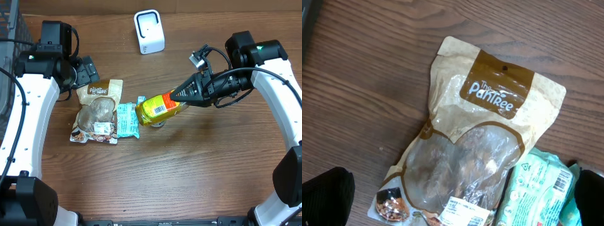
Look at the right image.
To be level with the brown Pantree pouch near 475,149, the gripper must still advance 13 centimetres.
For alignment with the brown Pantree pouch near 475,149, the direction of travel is right.
